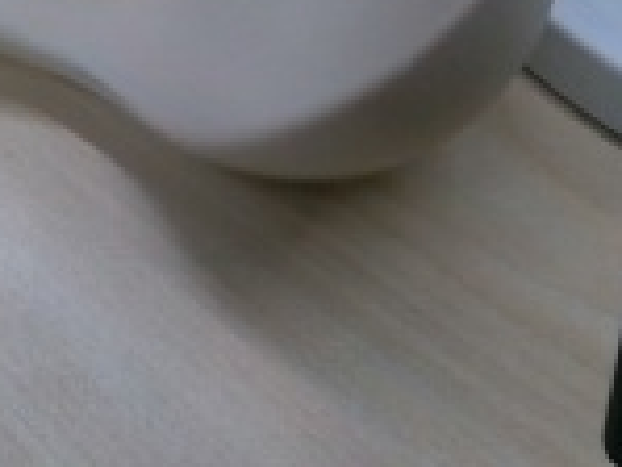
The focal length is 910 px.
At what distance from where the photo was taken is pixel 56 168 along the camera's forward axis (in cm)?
15.4

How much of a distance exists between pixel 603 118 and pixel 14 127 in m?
0.105

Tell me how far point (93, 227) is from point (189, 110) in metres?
0.026

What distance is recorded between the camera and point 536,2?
135 millimetres

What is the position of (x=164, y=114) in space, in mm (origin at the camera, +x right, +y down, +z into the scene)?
(-25, -21, 155)

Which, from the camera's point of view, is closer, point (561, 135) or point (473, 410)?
point (473, 410)

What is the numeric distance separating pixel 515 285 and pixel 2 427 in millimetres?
85

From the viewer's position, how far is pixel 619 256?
6.40 inches

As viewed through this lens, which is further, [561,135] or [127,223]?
[561,135]

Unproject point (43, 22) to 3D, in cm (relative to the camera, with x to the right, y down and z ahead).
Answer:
(-5.0, -4.0, 16.4)

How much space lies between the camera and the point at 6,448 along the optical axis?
0.128 metres

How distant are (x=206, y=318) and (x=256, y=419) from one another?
0.018 m

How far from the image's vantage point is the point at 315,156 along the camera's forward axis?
5.64 inches

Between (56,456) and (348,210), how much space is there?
6.4 centimetres

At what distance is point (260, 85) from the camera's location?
0.150 meters

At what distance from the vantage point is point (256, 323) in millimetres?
145

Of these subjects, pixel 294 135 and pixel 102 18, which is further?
pixel 102 18

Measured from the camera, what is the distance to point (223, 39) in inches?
6.41

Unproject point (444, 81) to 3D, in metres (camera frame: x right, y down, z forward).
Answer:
(0.017, -0.021, 0.132)

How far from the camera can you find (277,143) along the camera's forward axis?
0.460 ft

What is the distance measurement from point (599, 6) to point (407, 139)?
0.190ft
